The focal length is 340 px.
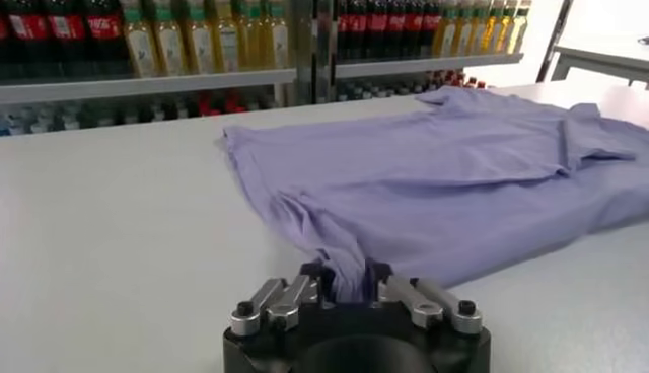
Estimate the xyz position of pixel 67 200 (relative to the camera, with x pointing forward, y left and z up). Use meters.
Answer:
(0.295, 0.229, -0.007)

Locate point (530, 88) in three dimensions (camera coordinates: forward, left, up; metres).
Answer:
(0.675, -0.420, 0.210)

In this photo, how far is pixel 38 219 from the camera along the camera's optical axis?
10.72 inches

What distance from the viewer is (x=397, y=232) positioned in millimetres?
272

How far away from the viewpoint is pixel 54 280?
22.2 centimetres

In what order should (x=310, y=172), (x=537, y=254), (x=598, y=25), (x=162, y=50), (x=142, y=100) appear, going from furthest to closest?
1. (x=598, y=25)
2. (x=142, y=100)
3. (x=162, y=50)
4. (x=310, y=172)
5. (x=537, y=254)

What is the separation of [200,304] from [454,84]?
1.483 metres

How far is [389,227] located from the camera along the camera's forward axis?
0.271m

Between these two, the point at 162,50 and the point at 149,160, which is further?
the point at 162,50

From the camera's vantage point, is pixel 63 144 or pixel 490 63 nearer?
pixel 63 144

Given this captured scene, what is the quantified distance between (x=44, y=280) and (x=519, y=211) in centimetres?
37.0

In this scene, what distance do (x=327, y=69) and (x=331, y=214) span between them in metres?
0.765

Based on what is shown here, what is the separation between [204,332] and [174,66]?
870 millimetres

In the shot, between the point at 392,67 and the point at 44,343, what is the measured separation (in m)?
1.154

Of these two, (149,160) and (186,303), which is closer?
(186,303)

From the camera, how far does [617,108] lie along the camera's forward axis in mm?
591

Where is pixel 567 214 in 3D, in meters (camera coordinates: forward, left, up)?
(0.285, -0.209, -0.019)

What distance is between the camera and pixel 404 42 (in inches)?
45.31

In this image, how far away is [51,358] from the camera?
0.590ft

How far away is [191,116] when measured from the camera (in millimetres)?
1064

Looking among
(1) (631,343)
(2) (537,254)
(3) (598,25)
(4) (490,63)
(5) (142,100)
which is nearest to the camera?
(1) (631,343)

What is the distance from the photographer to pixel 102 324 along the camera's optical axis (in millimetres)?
198

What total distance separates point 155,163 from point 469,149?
1.172ft
